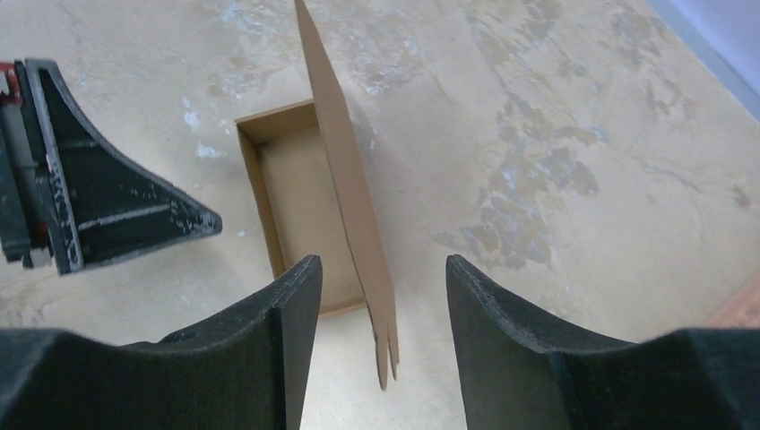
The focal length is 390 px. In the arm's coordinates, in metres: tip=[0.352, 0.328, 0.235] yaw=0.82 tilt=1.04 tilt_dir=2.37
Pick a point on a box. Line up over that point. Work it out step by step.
Box: at (299, 148)
Where the gripper would land: (377, 271)
Gap right in the image: about -0.077 m
Gap up in the image: about 0.119 m
Image right, in the arm's axes = (cos(yaw), sin(yaw)) = (cos(0.82), sin(0.82)) = (0.682, 0.731)
Image up, in the arm's axes = (-sin(yaw), cos(yaw)) = (-0.731, 0.682)
Move = gap right * image right + gap up * image up = -0.077 * (0.682, 0.731) + 0.119 * (-0.731, 0.682) = (-0.140, 0.025) m
Goal = tip + move = (0.352, 0.328) + (-0.140, 0.025) = (0.212, 0.353) m
Length of the move = sqrt((-0.140)^2 + 0.025^2) = 0.142 m
Lined up before the move (within 0.02 m)? 0.142 >= 0.02, so no
